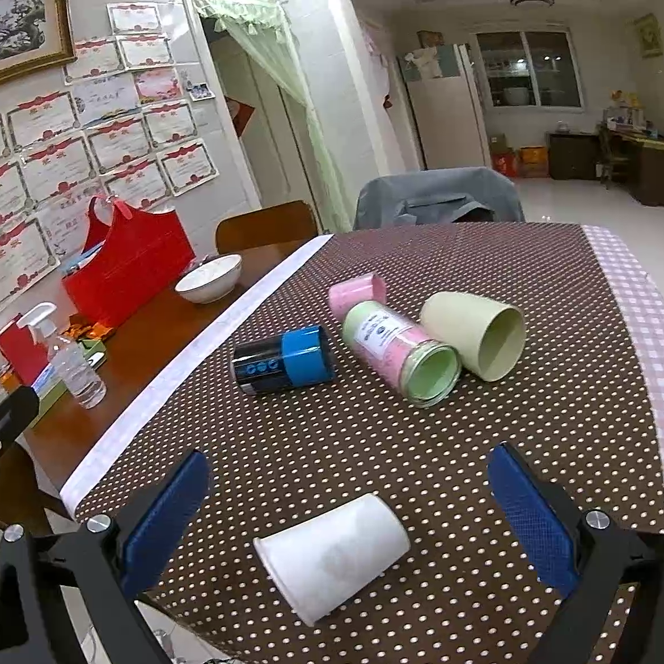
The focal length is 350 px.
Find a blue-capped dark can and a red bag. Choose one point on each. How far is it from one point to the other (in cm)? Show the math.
Blue-capped dark can: at (294, 359), depth ≈ 37.7 cm
Red bag: at (146, 252), depth ≈ 89.3 cm
Gap in the image plane ≈ 62.2 cm
Depth gap = 89.3 - 37.7 = 51.6 cm
Distance = √(gap in the image plane² + depth gap²) = √(62.2² + 51.6²) = 80.8 cm
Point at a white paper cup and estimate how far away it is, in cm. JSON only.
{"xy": [319, 561], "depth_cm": 18.5}
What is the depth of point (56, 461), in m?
0.416
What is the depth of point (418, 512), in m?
0.254
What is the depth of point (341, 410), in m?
0.369
